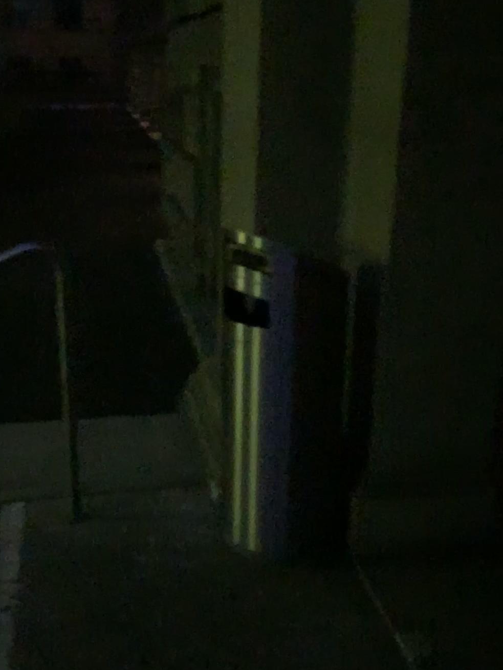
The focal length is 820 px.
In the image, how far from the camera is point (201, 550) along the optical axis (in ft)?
8.67

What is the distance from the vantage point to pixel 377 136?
7.78ft

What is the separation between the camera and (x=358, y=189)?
8.46 feet

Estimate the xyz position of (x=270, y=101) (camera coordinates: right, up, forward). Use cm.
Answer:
(6, 75, 263)

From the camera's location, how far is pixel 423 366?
254 cm

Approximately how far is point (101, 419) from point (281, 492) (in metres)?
1.27

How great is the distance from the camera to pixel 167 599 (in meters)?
2.40

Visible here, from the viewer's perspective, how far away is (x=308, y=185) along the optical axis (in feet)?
9.03

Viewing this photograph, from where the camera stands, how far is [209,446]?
3152 mm

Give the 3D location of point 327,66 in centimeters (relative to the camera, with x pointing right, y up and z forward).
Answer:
(25, 86, 265)

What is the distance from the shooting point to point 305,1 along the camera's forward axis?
2.56 metres

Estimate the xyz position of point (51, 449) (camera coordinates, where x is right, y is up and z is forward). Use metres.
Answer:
(-0.80, -0.46, 3.25)

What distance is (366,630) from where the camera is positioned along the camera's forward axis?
230 cm

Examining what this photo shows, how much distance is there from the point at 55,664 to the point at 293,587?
2.39 feet
